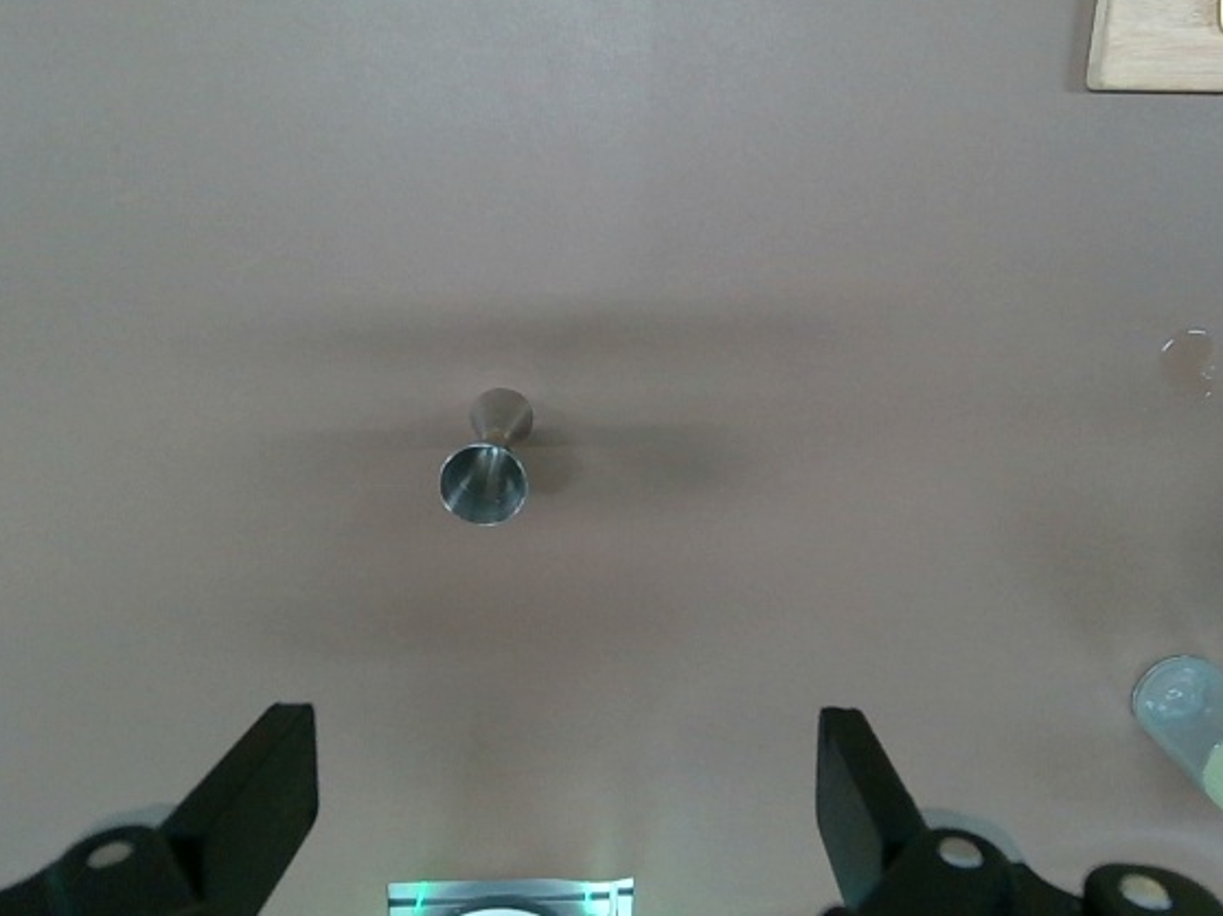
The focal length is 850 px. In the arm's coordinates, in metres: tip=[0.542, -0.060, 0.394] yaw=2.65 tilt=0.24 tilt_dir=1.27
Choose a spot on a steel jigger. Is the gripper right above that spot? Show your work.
Steel jigger: pixel (489, 472)
Going straight down, the gripper lands at: (578, 299)
Error right in the image ≈ -0.051 m
Error up in the image ≈ -0.072 m
Image right, in the arm's axes = (cos(yaw), sin(yaw)) = (cos(2.65), sin(2.65)) = (-0.882, 0.472)
Image up, in the arm's axes = (-sin(yaw), cos(yaw)) = (-0.472, -0.882)
Move = error right * image right + error up * image up = -0.051 * (-0.882, 0.472) + (-0.072) * (-0.472, -0.882) = (0.079, 0.039) m
New position = tip + move = (0.542, -0.060) + (0.079, 0.039) = (0.621, -0.021) m
Length of the move = sqrt(0.079^2 + 0.039^2) = 0.088 m
Lined up (within 0.02 m)? 0.088 >= 0.02, so no
